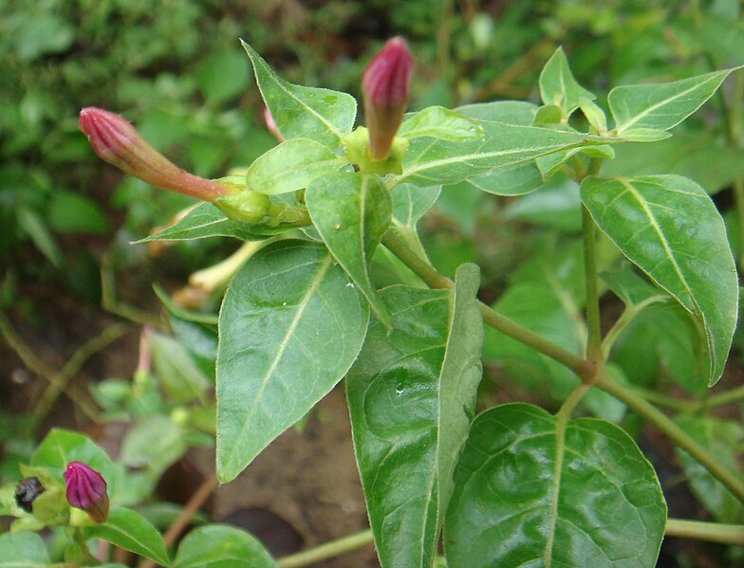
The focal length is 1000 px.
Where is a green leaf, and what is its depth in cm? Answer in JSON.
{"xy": [280, 346], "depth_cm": 18.6}
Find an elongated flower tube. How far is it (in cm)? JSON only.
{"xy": [141, 155], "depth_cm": 19.3}
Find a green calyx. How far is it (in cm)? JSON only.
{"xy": [366, 161], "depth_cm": 18.9}
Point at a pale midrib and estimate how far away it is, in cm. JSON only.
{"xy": [280, 352], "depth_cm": 18.5}
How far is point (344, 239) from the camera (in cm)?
17.7
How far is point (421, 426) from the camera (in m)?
0.197
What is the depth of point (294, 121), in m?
0.203
